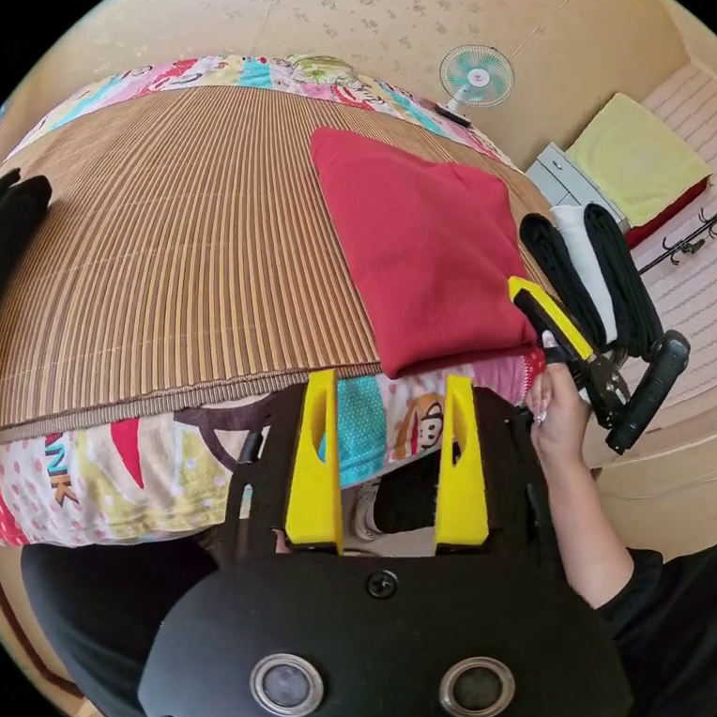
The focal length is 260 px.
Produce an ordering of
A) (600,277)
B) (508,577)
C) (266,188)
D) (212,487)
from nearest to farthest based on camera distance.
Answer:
(508,577)
(212,487)
(266,188)
(600,277)

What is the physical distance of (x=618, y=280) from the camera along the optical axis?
15.17 inches

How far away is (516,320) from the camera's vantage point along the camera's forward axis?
0.882ft

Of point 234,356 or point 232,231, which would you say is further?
point 232,231

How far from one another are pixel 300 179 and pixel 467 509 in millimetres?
406

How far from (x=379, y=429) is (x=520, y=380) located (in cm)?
19.8

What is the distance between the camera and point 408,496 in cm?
57.8

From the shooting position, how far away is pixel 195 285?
20.6 centimetres

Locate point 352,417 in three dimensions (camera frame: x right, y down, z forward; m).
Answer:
(-0.005, 0.047, 0.210)

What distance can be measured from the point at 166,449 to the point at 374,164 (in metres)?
0.35

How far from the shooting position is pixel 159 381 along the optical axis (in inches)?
6.44

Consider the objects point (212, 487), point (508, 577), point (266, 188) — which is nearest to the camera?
point (508, 577)

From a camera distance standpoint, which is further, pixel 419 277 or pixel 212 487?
pixel 419 277

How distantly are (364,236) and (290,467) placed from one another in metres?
0.24

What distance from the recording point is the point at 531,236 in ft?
1.60

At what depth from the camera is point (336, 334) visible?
229 millimetres

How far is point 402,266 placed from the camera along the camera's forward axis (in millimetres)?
237

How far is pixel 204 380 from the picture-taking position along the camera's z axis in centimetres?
17.6

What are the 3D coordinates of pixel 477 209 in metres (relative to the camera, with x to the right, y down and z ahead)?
(0.150, -0.200, 0.297)

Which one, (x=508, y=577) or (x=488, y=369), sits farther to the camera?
(x=488, y=369)

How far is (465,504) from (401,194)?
0.961 feet

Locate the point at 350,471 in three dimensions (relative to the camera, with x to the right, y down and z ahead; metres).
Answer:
(-0.009, 0.097, 0.216)

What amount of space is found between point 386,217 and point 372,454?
0.23 m
